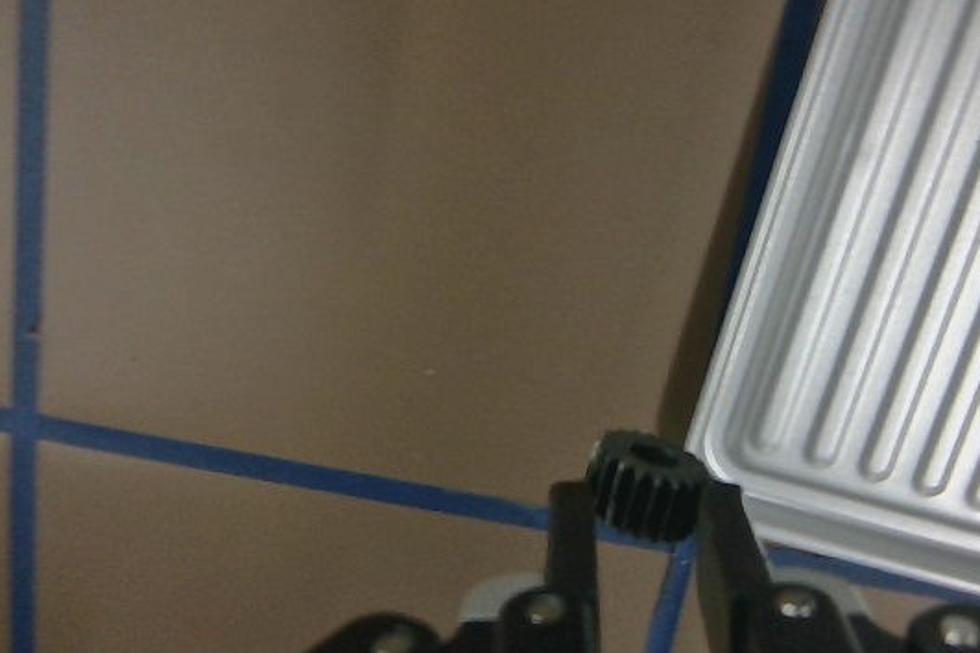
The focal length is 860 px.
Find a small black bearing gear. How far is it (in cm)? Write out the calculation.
Pixel: (648, 487)
Opposite edges: (588, 469), (698, 507)
Size in the image = sqrt((698 - 588)^2 + (507 - 469)^2) = 116 px
Actual size: about 2.0 cm
Distance = focal length * actual size / size in the image = 860 * 2.0 / 116 = 14.8 cm
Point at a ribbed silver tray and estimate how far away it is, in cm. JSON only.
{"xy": [947, 248], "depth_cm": 28.1}
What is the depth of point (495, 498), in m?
0.309
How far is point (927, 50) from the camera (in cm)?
26.8
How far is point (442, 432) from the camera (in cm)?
30.3
